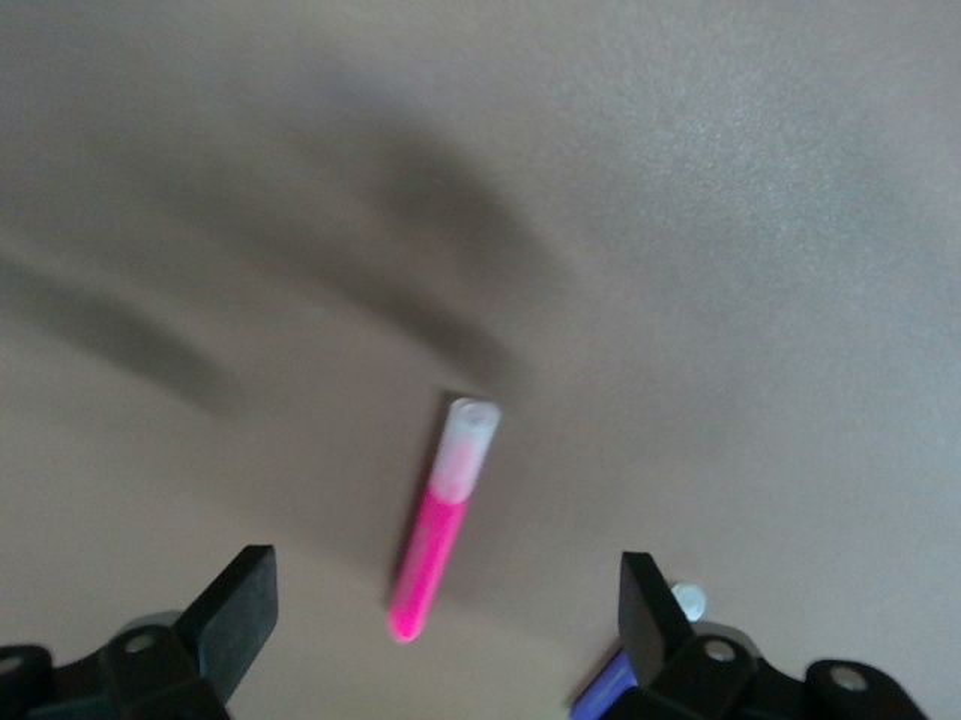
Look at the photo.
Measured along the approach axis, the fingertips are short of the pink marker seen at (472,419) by 2.7 centimetres.
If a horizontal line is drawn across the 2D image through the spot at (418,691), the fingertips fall above it.
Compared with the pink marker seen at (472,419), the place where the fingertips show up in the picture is lower.
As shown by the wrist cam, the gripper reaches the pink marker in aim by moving up.
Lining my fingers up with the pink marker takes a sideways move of 0.6 centimetres right.
